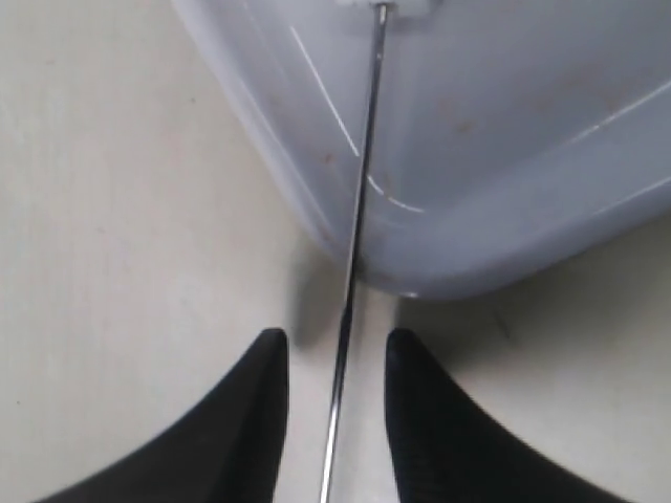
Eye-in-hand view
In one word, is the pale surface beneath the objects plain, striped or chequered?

Plain

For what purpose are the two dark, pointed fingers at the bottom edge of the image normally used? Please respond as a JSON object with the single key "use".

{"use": "gripping objects"}

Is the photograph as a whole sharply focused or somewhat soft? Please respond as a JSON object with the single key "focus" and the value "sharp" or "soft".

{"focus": "soft"}

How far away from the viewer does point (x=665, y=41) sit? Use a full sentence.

Seen from the camera, point (x=665, y=41) lies at a depth of 96 mm.

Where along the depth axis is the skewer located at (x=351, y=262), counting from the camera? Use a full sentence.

The range from the camera to the skewer located at (x=351, y=262) is 115 mm.

